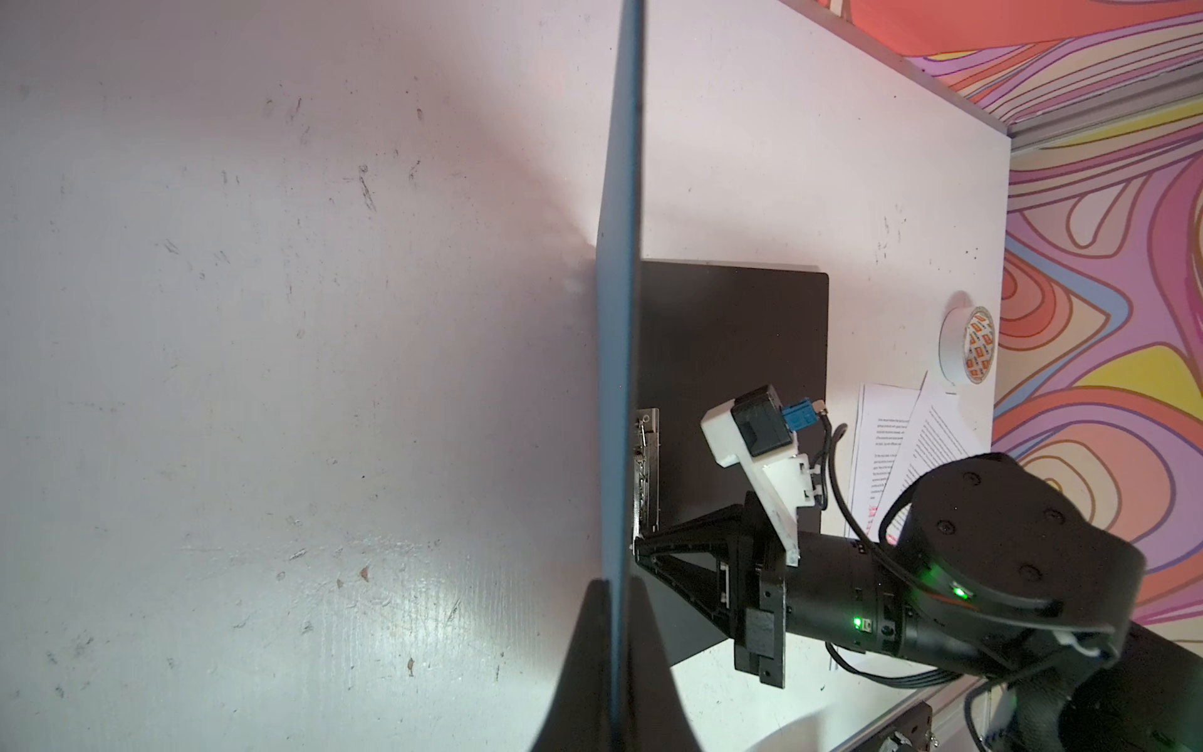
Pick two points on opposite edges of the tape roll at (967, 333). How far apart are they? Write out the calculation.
True size ~ 8.9 cm
Edges: (968, 307), (968, 383)
Size in the image = 383 - 307 = 76 px
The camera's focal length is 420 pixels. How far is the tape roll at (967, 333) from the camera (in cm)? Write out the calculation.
Depth = focal length * true size / size in the image = 420 * 8.9 / 76 = 49.2 cm
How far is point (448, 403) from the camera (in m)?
0.253
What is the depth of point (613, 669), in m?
0.075
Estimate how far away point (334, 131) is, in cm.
21.9
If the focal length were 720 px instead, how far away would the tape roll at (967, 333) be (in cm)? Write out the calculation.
Depth = focal length * true size / size in the image = 720 * 8.9 / 76 = 84.3 cm
